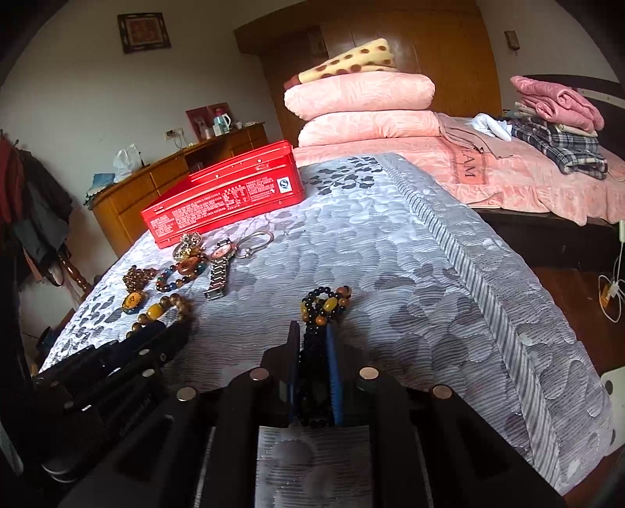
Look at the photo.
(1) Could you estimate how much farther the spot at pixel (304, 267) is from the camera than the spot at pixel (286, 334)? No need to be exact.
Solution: The spot at pixel (304, 267) sits 5 cm further back.
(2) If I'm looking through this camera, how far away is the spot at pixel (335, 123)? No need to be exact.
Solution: The spot at pixel (335, 123) sits about 89 cm away.
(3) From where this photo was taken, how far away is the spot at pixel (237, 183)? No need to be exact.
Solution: Looks like 29 cm.
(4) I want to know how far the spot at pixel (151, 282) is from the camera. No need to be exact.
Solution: Approximately 25 cm.
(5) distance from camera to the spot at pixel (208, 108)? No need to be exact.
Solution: 231 cm, roughly.
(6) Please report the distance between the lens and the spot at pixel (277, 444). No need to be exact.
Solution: About 9 cm from the camera.
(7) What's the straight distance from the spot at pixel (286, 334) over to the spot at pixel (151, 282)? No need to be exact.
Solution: Best guess: 21 cm.
